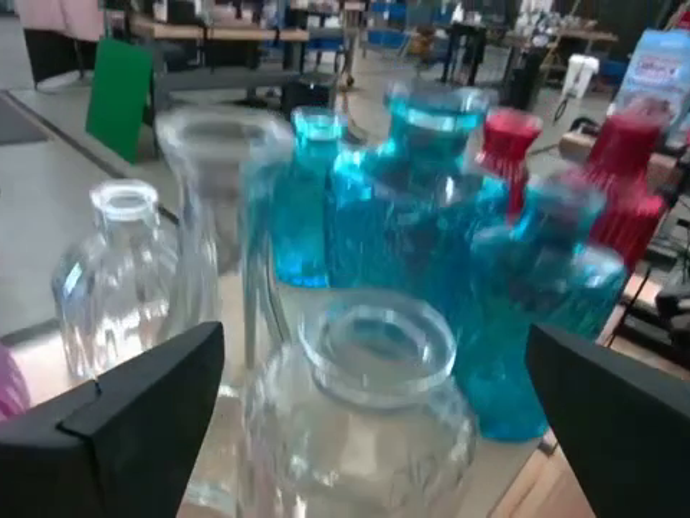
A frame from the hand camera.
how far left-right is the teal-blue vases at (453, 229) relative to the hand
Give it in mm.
Right by 39 mm.
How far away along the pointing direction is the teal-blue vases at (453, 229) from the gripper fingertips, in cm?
Approx. 9.8 cm.
